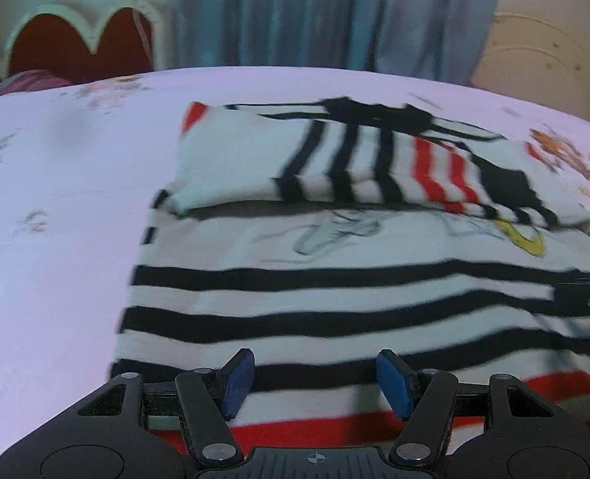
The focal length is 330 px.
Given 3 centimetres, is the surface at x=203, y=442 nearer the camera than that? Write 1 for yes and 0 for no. 0
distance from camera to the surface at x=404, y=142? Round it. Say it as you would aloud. Thirty-two centimetres.
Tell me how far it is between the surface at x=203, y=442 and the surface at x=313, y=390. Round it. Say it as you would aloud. Ten centimetres.
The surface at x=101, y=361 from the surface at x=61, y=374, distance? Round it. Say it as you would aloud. Three centimetres.
